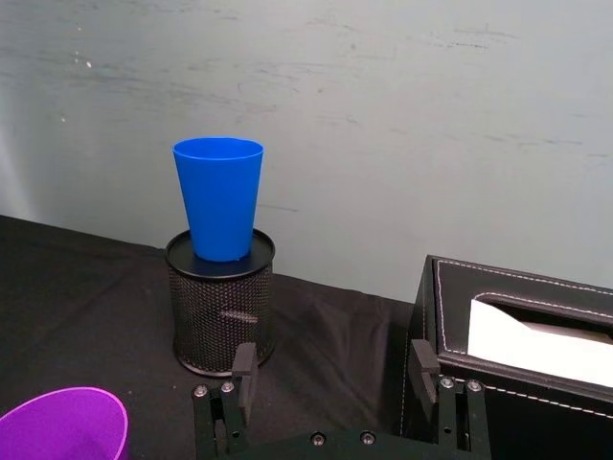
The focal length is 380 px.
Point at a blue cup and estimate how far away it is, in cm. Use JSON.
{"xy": [217, 168], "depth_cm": 24.1}
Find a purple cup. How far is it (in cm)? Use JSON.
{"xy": [69, 424], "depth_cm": 19.3}
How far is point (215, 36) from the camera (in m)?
0.638
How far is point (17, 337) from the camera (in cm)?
32.6
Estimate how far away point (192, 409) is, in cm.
27.7
